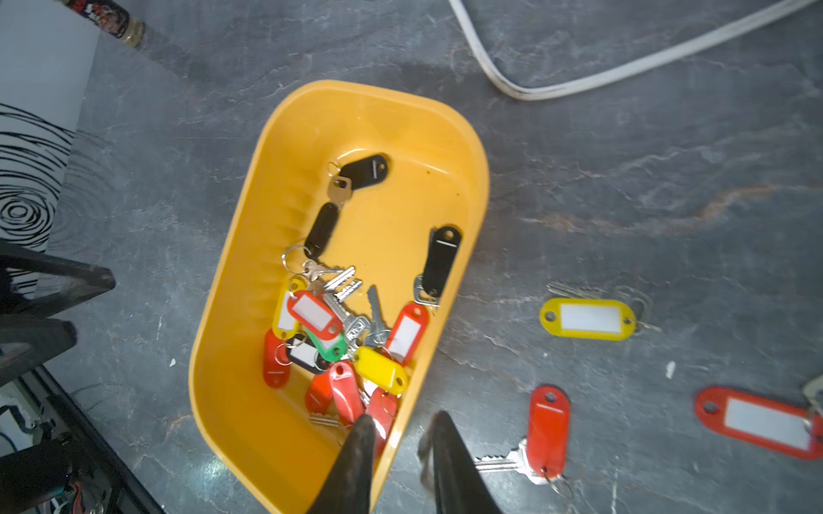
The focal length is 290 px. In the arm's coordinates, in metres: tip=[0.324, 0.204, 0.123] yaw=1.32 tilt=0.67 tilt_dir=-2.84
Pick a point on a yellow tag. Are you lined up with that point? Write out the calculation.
Yellow tag: at (570, 316)
Spot straight below the gripper: (468, 349)
Error right in the picture ≈ 0.063 m
Error up in the picture ≈ 0.023 m
Picture right, in the arm's axes = (cos(yaw), sin(yaw)) = (cos(1.32), sin(1.32)) = (0.248, 0.969)
Picture up, in the arm's axes = (-sin(yaw), cos(yaw)) = (-0.969, 0.248)
Move = error right × picture right + error up × picture up = 0.063 × (0.248, 0.969) + 0.023 × (-0.969, 0.248) = (-0.007, 0.067) m
Goal = tip + move = (0.324, 0.204) + (-0.007, 0.067) = (0.317, 0.271) m
Length of the move = √((-0.007)² + 0.067²) = 0.067 m
Lined up (within 0.02 m)? 0.067 ≥ 0.02, so no
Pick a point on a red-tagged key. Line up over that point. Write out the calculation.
Red-tagged key: at (310, 309)
Spot straight below the gripper: (468, 349)
Error right in the picture ≈ -0.123 m
Error up in the picture ≈ 0.022 m
Picture right, in the arm's axes = (cos(yaw), sin(yaw)) = (cos(1.32), sin(1.32)) = (0.248, 0.969)
Picture up, in the arm's axes = (-sin(yaw), cos(yaw)) = (-0.969, 0.248)
Move = error right × picture right + error up × picture up = -0.123 × (0.248, 0.969) + 0.022 × (-0.969, 0.248) = (-0.052, -0.114) m
Goal = tip + move = (0.324, 0.204) + (-0.052, -0.114) = (0.272, 0.090) m
Length of the move = √((-0.052)² + (-0.114)²) = 0.125 m
Lined up to begin with (within 0.02 m)? 0.125 ≥ 0.02, so no
